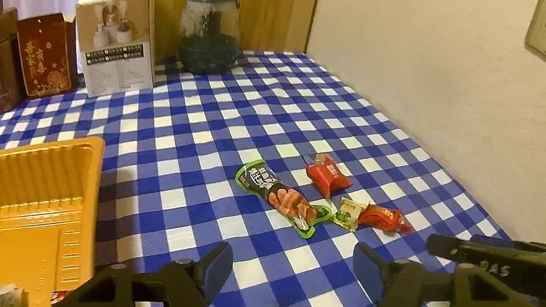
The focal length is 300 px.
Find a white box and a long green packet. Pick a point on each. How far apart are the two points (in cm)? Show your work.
White box: pixel (115, 19), depth ~ 38.1 cm
Long green packet: pixel (254, 175), depth ~ 34.4 cm
Gap in the image plane ~ 36.4 cm
Depth gap = 38.1 - 34.4 = 3.7 cm
Straight-line distance = sqrt(gap in the image plane**2 + depth gap**2) = sqrt(36.4**2 + 3.7**2) = 36.6 cm
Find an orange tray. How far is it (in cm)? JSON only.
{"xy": [42, 191], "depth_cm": 26.2}
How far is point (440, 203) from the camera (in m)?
0.389
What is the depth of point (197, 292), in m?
0.078
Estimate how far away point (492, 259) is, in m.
0.161
